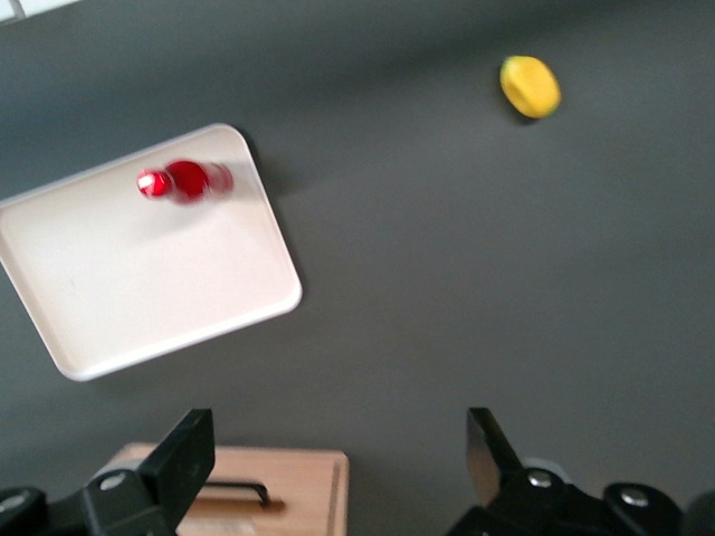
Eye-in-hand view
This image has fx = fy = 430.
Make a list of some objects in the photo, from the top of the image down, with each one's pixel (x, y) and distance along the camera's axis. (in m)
yellow lemon: [527, 83], 0.531 m
red bottle: [183, 181], 0.429 m
white tray: [111, 278], 0.595 m

